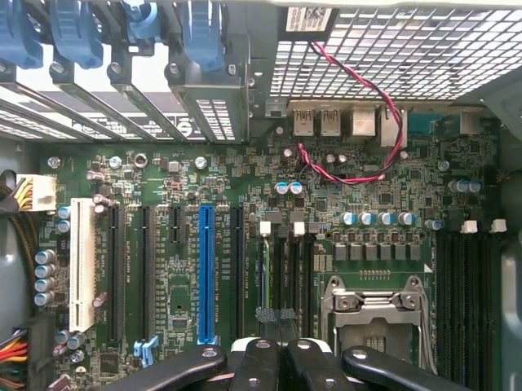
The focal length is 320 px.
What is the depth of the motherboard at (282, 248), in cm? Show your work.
Actual size ≈ 26.9 cm
Opposite edges: (55, 263), (436, 239)
Apparent size = √((436 - 55)² + (263 - 239)²) = 382 px
Depth = focal length · actual size / apparent size = 320 · 26.9 / 382 = 22.5 cm
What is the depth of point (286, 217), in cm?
22.6
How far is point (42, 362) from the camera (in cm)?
20.3
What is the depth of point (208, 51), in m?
0.104
